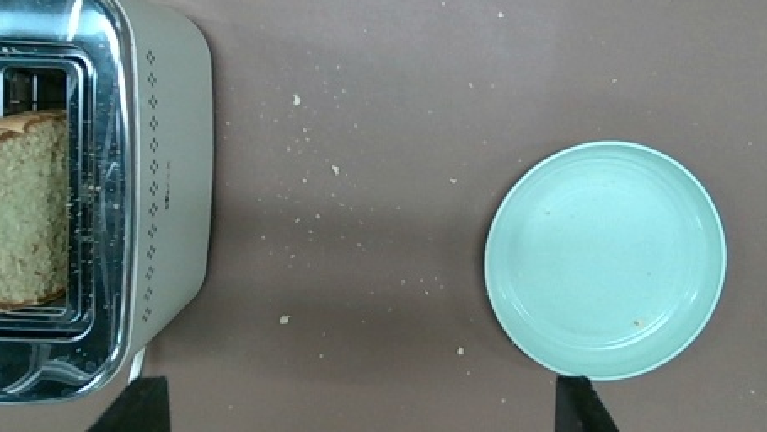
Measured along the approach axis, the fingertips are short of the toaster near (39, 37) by 0.197 meters.
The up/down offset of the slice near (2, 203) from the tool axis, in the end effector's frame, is 0.016 meters up.
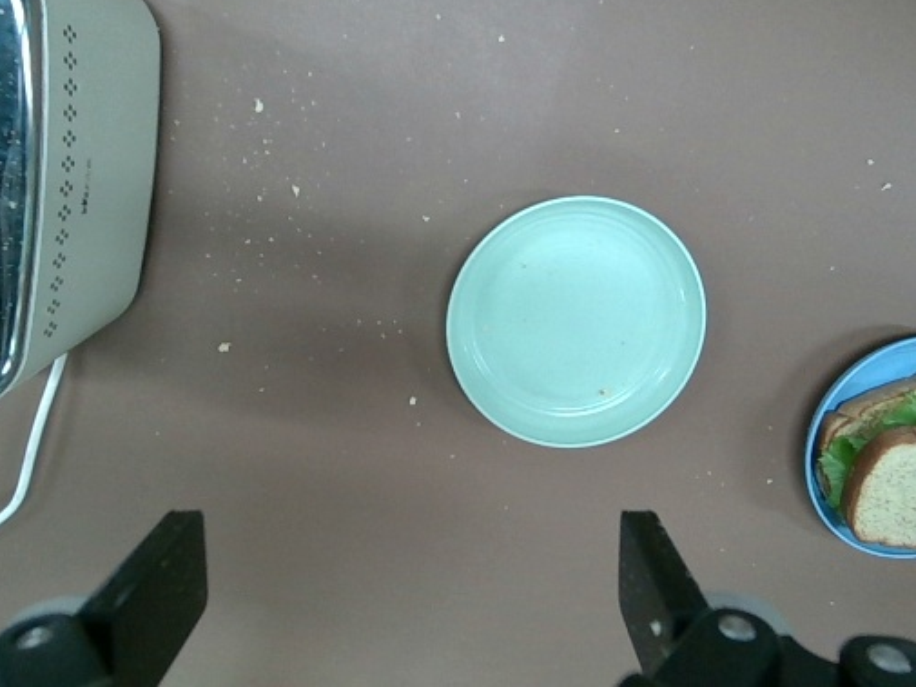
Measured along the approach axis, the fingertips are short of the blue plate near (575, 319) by 0.388 meters.
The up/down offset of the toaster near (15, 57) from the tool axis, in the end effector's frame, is 0.141 meters up.
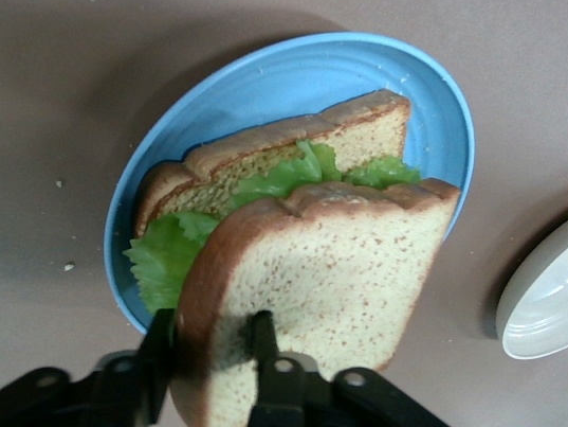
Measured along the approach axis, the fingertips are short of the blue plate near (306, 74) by 0.031 meters.
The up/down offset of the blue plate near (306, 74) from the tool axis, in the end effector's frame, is 0.106 meters up.
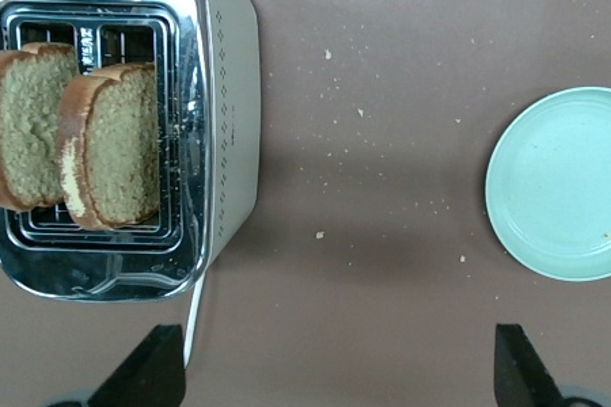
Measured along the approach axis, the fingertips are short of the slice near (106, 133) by 0.160 meters.
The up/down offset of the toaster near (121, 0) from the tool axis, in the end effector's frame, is 0.133 meters up.
